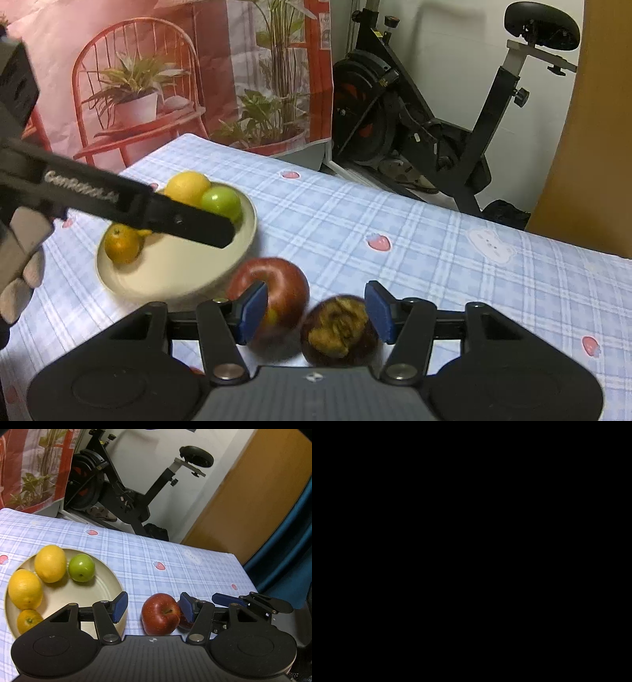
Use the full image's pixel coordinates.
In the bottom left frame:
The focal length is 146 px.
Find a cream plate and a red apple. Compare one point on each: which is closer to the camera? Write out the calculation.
Cream plate: pixel (101, 576), depth ≈ 24.0 cm
Red apple: pixel (160, 613), depth ≈ 18.8 cm
Comparison: 18.8 < 24.0
Closer to the camera: red apple
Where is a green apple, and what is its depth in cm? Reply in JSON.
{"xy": [81, 567], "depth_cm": 19.8}
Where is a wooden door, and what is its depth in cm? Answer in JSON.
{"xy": [243, 503], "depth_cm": 44.9}
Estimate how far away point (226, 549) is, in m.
0.591
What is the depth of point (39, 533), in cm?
24.3
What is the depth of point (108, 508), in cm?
99.4
